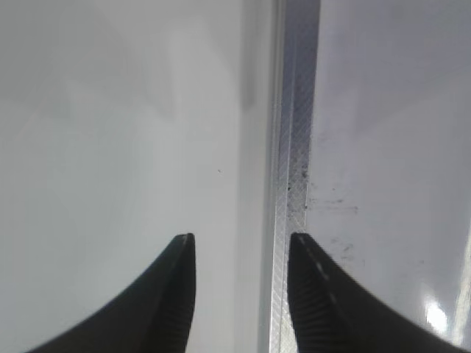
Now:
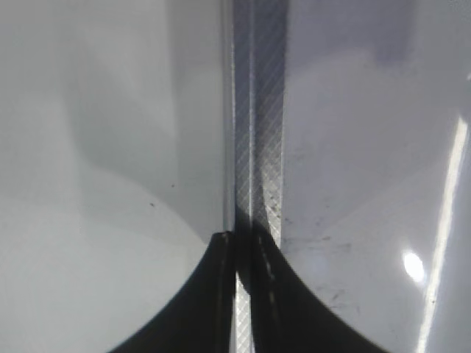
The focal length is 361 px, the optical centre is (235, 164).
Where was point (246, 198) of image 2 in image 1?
[284, 167]
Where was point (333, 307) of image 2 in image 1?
[344, 258]
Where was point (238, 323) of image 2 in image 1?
[274, 263]
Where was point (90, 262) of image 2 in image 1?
[175, 209]
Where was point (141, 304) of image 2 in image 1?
[205, 245]
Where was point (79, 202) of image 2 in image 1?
[174, 165]
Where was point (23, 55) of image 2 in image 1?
[155, 68]
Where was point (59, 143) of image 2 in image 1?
[167, 124]
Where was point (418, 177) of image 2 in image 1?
[404, 162]
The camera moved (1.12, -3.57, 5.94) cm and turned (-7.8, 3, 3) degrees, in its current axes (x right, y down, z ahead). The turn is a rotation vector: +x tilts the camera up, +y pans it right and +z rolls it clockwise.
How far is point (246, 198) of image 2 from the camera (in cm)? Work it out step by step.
Same point in image 1: (284, 167)
Lens distortion: small
With the camera's turn undone = (284, 167) rotated by (7.8, -3, -3) degrees = (264, 116)
Parallax in y = 116 - 198 = -82 px
Pixels from centre = 116 - 164 = -48 px
Depth = (focal length * move down - pixels from centre * move ahead) / parallax = (361 * (-3.57) - (-48) * 5.94) / (-82) = (-1288.77 - (-285.12)) / (-82) = -1003.65 / (-82) = 12.2 cm
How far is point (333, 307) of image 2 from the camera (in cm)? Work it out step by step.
Same point in image 1: (344, 258)
Lens distortion: small
With the camera's turn undone = (344, 258) rotated by (7.8, -3, -3) degrees = (325, 201)
Parallax in y = 201 - 307 = -106 px
Pixels from centre = 201 - 164 = 37 px
Depth = (focal length * move down - pixels from centre * move ahead) / parallax = (361 * (-3.57) - 37 * 5.94) / (-106) = (-1288.77 - 219.78) / (-106) = -1508.55 / (-106) = 14.2 cm
